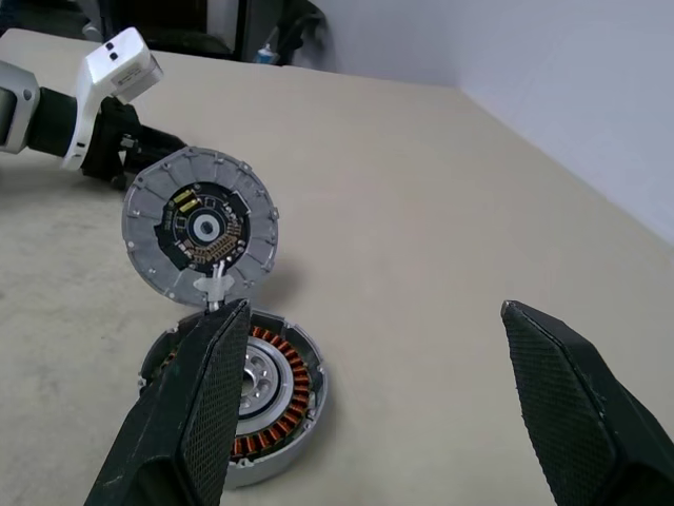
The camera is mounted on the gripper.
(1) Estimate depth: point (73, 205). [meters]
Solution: About 0.319 meters.
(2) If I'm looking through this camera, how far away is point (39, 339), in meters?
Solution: I'd say 0.224 meters.
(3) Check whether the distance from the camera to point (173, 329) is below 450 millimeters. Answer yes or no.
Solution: Yes
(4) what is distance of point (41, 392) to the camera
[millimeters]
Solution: 199 millimeters or so.
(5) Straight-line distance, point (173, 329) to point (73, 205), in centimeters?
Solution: It comes to 17.8 centimeters.
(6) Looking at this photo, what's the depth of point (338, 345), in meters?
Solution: Around 0.258 meters.
